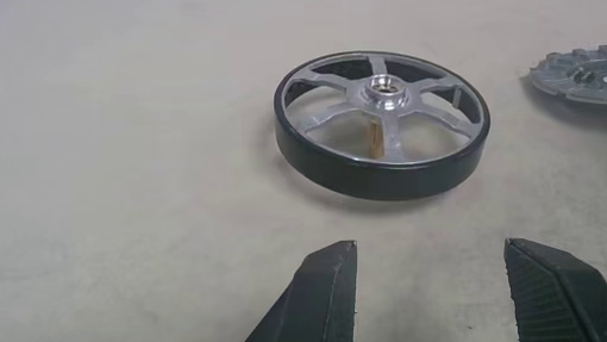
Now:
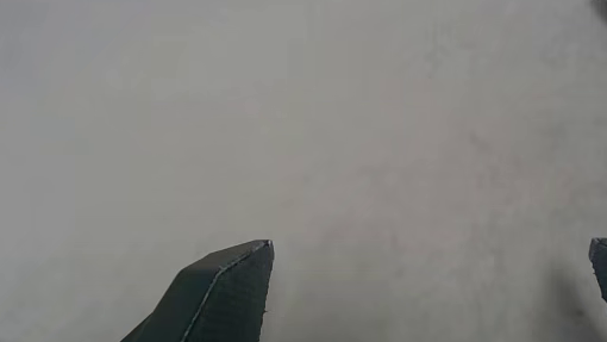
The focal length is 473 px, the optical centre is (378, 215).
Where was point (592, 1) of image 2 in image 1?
[521, 79]
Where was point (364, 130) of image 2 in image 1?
hidden
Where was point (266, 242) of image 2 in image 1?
moved
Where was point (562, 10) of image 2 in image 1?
[497, 83]
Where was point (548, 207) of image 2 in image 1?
[460, 245]
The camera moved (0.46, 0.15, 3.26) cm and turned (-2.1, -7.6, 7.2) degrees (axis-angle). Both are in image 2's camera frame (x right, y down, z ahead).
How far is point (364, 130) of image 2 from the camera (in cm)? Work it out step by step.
In image 1: hidden, so can't triangulate
Depth ≈ 15.7 cm
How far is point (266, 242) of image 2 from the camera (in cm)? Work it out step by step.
In image 1: it moved, so can't triangulate
Depth ≈ 10.0 cm
